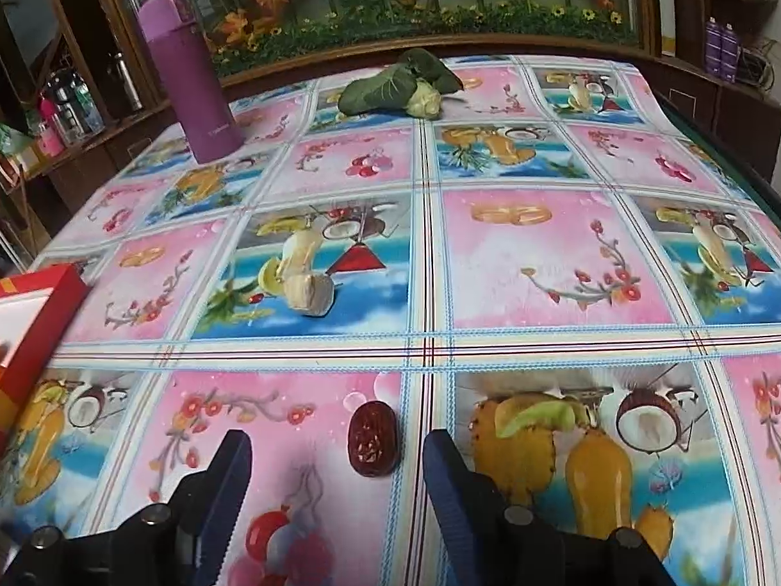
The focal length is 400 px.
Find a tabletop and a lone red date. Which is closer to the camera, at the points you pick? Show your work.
Tabletop: at (532, 276), depth: about 18.9 cm
Lone red date: at (372, 439), depth: about 13.7 cm
Compare the depths: 13.7 < 18.9
Answer: lone red date
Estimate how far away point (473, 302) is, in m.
0.19
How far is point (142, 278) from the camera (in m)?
0.28
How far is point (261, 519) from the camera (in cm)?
14.0
